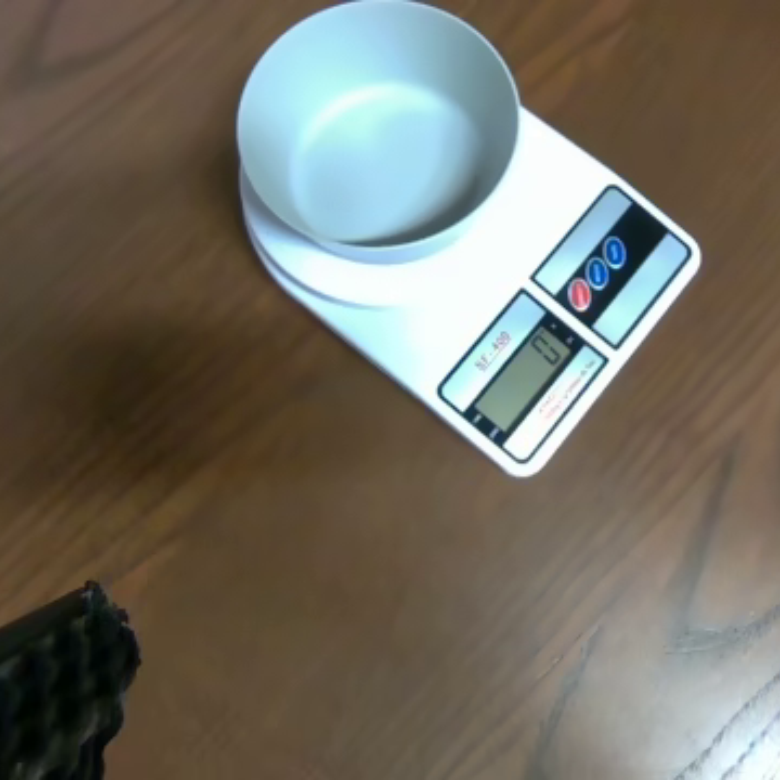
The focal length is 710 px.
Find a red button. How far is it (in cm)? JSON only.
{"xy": [581, 295], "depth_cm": 34.9}
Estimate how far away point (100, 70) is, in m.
0.398
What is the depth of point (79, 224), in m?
0.377
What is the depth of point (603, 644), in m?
0.330
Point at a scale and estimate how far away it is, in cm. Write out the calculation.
Pixel: (505, 323)
Endpoints: (366, 354), (549, 129)
Span in the image = sqrt((549 - 366)**2 + (354 - 129)**2) = 290 px
Physical span ~ 15.1 cm
Distance from the camera = focal length * physical span / span in the image = 710 * 15.1 / 290 = 37.0 cm
